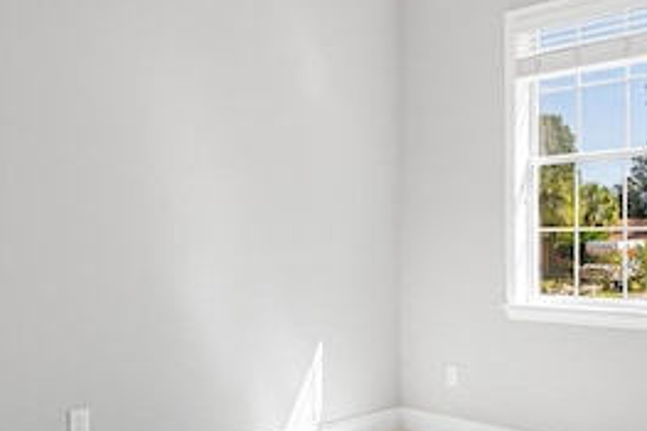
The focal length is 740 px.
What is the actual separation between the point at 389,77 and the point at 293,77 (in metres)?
0.74

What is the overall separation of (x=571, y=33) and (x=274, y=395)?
246cm

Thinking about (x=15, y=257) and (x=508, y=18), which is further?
(x=508, y=18)

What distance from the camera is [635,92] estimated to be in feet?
11.6

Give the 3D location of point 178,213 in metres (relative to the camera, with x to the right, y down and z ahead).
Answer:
(-0.66, 0.00, 3.63)

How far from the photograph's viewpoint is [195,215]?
12.1 ft

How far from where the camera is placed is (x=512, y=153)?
3.94 metres

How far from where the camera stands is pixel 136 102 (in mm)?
3521

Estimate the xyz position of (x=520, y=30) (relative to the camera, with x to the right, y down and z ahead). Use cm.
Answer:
(108, -100, 394)

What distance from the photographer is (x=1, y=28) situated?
3.17 m

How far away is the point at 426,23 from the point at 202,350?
7.58ft

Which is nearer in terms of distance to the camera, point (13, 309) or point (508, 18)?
point (13, 309)

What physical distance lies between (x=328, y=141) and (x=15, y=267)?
1.77m

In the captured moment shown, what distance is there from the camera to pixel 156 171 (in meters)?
3.57

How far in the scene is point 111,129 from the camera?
3.44 meters

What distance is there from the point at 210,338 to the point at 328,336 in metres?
0.77

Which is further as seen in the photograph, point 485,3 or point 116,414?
point 485,3

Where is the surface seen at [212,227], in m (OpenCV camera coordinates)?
(-0.52, 0.07, 3.75)

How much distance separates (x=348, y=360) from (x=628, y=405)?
1624 millimetres

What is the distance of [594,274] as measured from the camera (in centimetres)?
369

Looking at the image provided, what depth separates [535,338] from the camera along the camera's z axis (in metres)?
3.81
